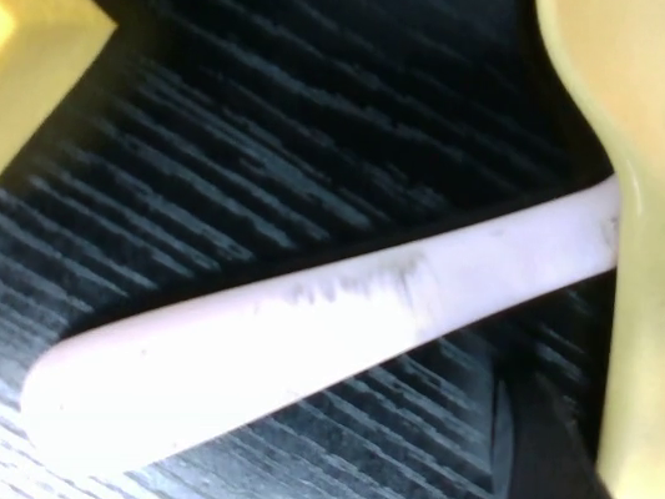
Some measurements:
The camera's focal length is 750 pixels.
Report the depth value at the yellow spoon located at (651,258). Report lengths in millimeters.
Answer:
113 millimeters
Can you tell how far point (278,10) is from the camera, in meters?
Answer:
0.11 meters
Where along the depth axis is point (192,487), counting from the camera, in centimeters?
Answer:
12 centimeters
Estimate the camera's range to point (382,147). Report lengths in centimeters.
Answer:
11 centimeters
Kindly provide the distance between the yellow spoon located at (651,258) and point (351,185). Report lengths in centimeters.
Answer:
5 centimeters
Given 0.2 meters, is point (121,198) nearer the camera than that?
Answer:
Yes
